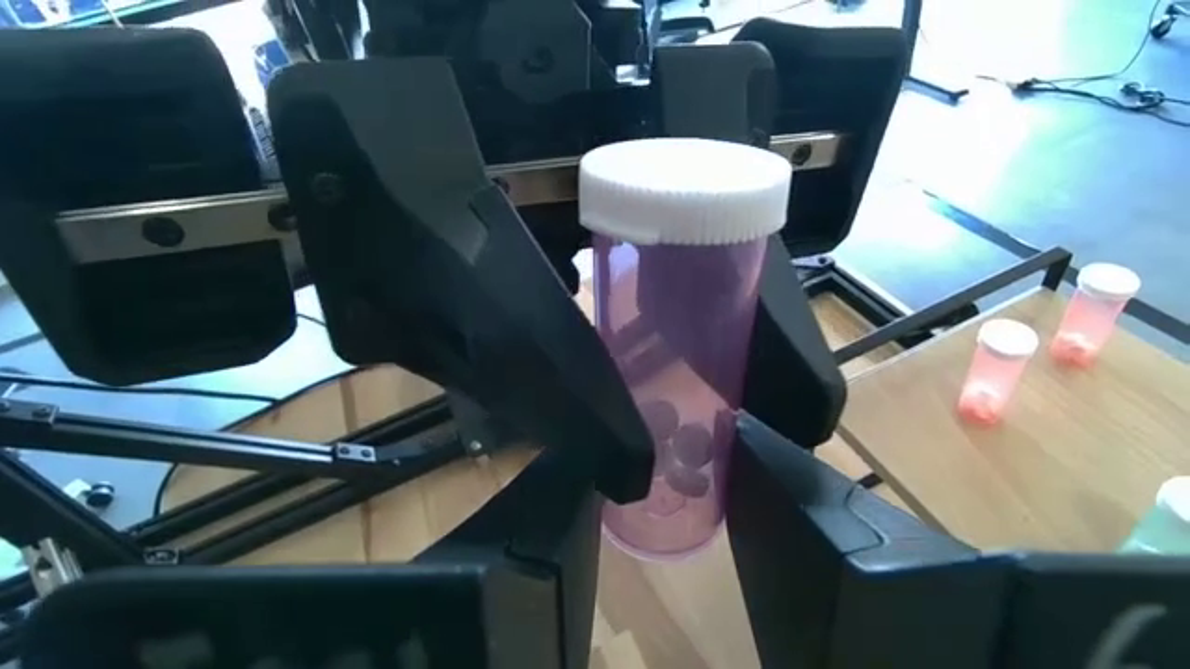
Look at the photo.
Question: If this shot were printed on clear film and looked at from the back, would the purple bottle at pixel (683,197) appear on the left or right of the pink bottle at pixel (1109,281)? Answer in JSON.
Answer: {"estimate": "right"}

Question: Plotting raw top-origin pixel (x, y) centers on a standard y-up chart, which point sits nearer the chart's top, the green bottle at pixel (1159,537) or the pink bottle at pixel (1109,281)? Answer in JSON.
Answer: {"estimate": "the green bottle"}

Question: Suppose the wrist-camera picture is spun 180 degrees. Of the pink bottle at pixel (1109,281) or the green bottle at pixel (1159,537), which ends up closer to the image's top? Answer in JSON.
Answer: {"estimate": "the green bottle"}

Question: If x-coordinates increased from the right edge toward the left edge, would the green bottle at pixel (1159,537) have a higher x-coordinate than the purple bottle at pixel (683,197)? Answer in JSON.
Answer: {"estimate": "no"}

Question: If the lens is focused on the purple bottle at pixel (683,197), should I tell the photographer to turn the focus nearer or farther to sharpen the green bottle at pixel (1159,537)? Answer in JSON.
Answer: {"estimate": "farther"}

